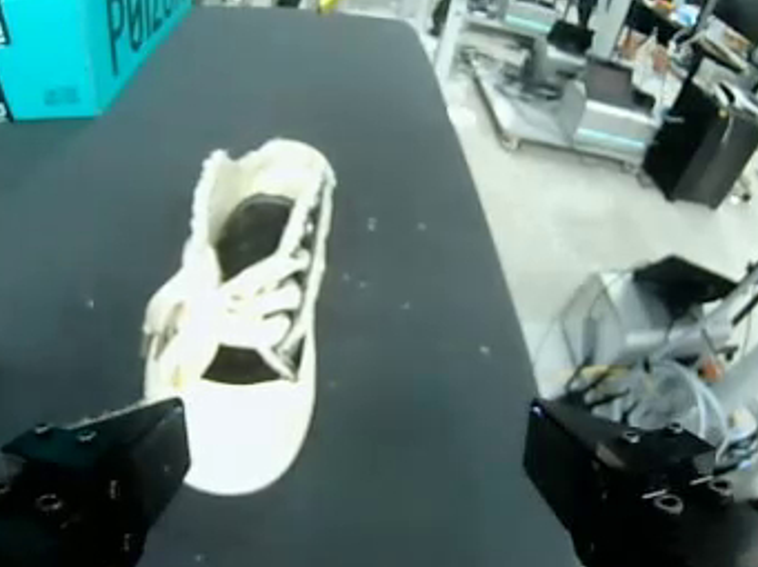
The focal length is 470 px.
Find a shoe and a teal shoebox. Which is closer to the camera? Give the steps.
Shoe: at (232, 347), depth: about 23.0 cm
Teal shoebox: at (47, 32), depth: about 37.2 cm
Comparison: 23.0 < 37.2
Closer to the camera: shoe
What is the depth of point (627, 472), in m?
0.07
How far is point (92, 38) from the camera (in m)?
0.41
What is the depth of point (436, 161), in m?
0.49
